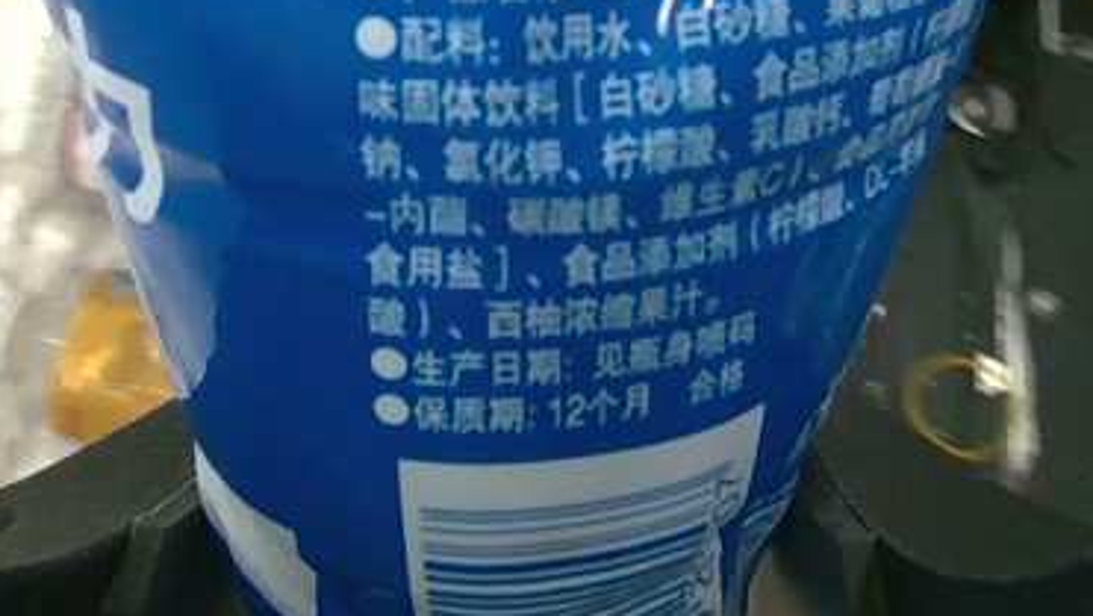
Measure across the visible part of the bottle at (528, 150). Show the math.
Real size ≈ 4.9 cm
Endpoints: (89, 150), (929, 150)
Size in pixels = 929 − 89 = 840 px
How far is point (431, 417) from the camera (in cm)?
6.4
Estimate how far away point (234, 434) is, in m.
0.07
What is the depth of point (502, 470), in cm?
6.6
